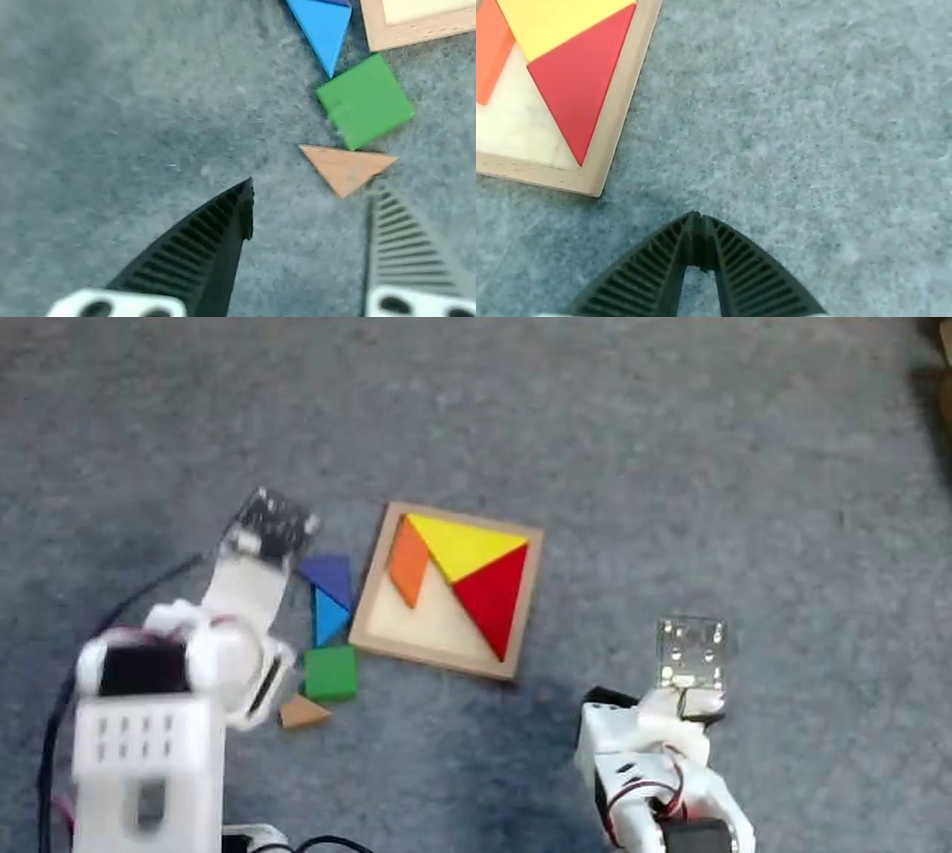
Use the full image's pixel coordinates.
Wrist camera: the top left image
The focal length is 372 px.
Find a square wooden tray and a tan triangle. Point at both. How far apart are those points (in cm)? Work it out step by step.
Square wooden tray: at (389, 28), depth ~ 18.2 cm
Tan triangle: at (346, 169), depth ~ 18.9 cm
Difference across the image ~ 7.1 cm
Depth difference = 18.9 - 18.2 = 0.7 cm
Straight-line distance = sqrt(difference across the image**2 + depth difference**2) = sqrt(7.1**2 + 0.7**2) = 7.1 cm
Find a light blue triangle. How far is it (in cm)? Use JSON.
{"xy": [324, 24], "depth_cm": 18.8}
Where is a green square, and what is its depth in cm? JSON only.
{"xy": [365, 100], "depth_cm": 18.6}
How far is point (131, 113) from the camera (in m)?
0.224
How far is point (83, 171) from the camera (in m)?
0.234
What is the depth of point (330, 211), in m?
0.201
